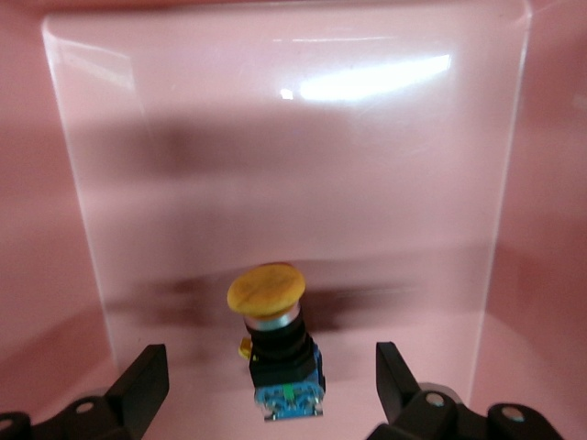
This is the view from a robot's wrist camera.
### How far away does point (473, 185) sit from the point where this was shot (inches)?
approx. 7.2 in

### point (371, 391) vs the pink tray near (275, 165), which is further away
point (371, 391)

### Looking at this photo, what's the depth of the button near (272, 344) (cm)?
approx. 18.0 cm

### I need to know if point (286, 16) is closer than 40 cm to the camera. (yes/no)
yes

